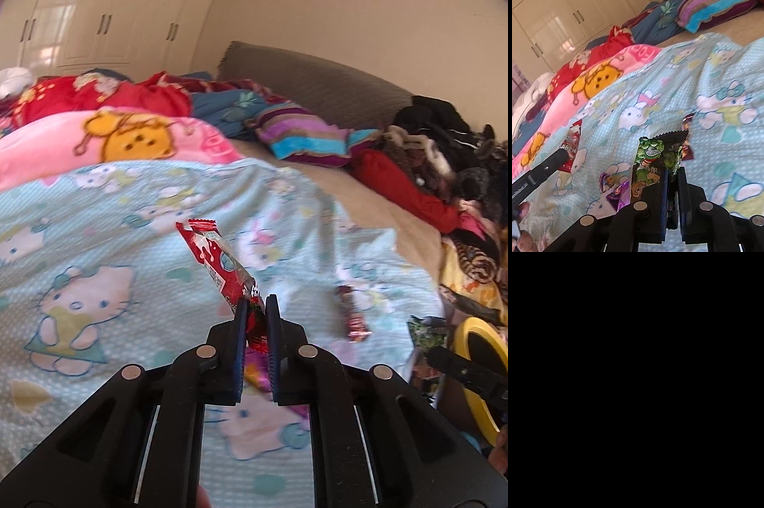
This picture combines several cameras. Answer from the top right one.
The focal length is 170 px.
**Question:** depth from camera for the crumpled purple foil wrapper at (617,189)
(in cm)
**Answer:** ~22.0cm.

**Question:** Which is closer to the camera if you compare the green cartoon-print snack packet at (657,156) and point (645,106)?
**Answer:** The green cartoon-print snack packet at (657,156).

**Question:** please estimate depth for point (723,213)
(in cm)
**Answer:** ~6.4cm.

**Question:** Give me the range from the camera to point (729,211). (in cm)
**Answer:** ~13.0cm.

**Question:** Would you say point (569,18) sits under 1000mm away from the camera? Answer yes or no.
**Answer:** No.

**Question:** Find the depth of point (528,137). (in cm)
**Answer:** ~79.9cm.

